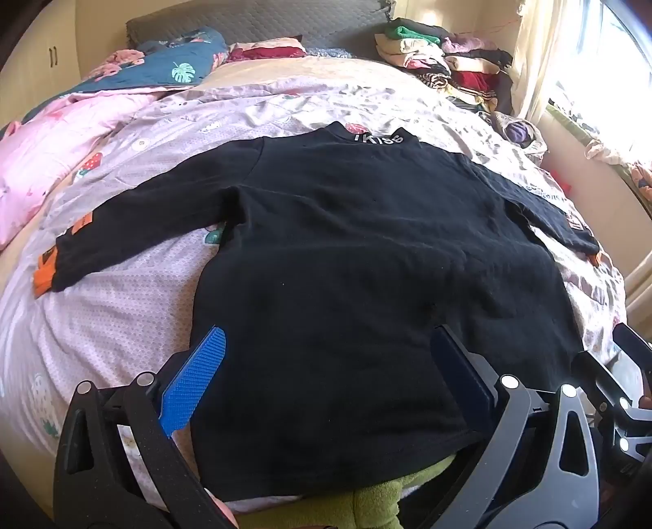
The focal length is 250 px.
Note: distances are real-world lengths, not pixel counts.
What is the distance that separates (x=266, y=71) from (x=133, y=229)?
1.046 metres

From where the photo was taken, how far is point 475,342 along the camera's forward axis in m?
0.188

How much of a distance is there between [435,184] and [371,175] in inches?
3.93

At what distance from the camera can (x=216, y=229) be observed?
0.245 meters

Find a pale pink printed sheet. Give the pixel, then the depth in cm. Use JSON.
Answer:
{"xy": [135, 301], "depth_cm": 17.7}

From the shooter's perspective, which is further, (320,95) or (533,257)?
(320,95)

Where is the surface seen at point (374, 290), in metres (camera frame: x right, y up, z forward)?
(0.040, -0.025, 0.201)

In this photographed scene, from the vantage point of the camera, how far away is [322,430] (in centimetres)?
14.2

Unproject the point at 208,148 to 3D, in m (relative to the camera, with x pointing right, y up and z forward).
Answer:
(-0.187, 0.178, 0.344)

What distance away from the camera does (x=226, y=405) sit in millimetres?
142

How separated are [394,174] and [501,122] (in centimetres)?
155.9

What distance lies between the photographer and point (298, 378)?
160 millimetres

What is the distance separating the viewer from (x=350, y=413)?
15.1cm

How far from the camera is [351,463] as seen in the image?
130 millimetres

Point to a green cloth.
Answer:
[379, 501]

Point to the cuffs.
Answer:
(43, 273)

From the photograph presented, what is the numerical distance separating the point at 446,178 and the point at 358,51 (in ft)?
6.096

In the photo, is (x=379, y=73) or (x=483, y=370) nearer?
(x=483, y=370)

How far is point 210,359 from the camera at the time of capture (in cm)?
9.5

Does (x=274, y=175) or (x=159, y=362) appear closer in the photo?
(x=159, y=362)
